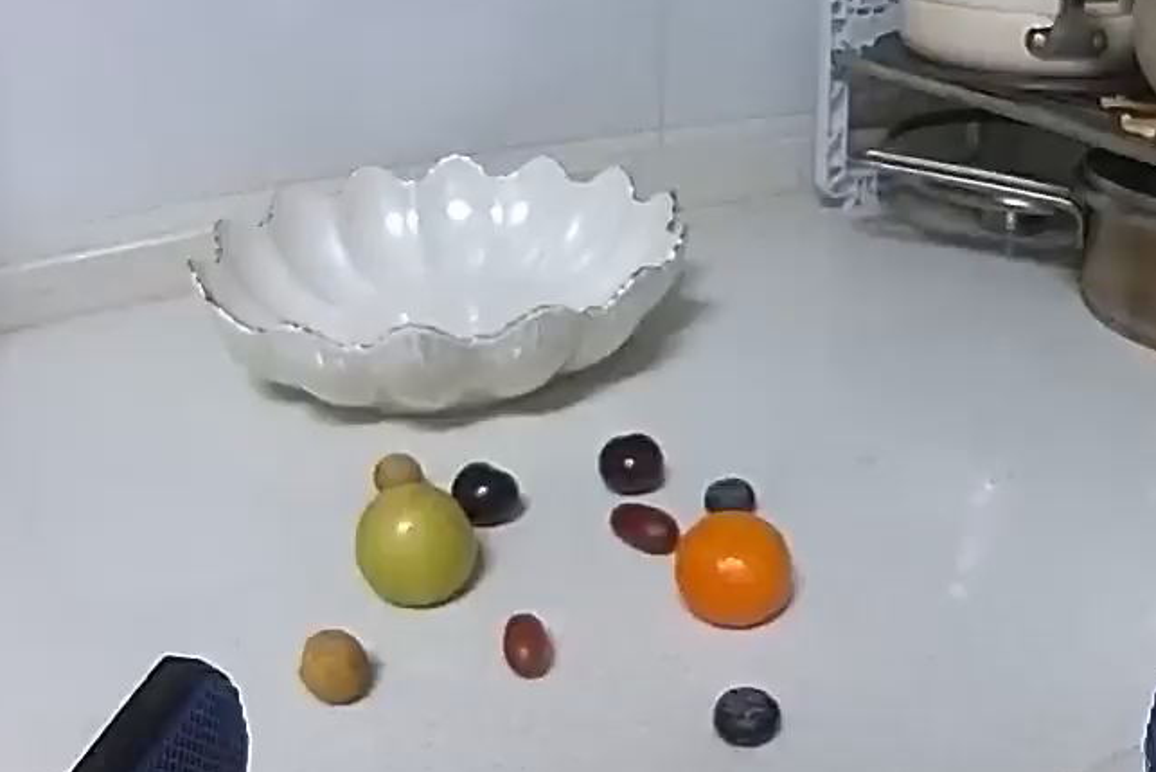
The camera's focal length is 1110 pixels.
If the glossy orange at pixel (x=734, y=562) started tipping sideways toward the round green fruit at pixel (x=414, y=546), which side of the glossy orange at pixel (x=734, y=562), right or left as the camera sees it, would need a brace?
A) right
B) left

B)

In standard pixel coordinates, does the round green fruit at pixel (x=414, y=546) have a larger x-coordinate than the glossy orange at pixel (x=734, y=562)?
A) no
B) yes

A)

